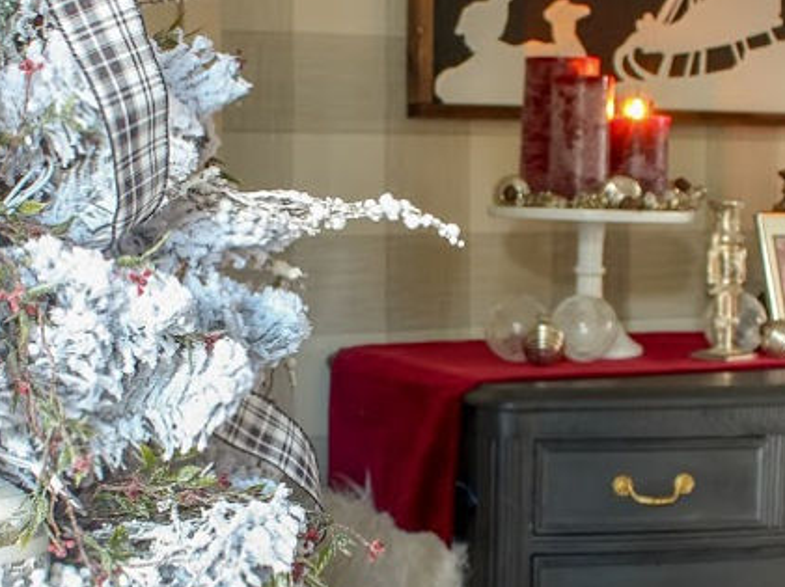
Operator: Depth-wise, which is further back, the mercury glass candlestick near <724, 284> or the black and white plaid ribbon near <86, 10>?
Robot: the mercury glass candlestick
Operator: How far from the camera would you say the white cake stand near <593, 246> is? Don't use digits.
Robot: two hundred forty-nine centimetres
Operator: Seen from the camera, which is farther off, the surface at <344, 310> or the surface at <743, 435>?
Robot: the surface at <344, 310>
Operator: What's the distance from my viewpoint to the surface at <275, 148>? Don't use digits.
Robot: two hundred fifty-eight centimetres
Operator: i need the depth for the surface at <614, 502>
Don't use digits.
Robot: two hundred twenty-three centimetres
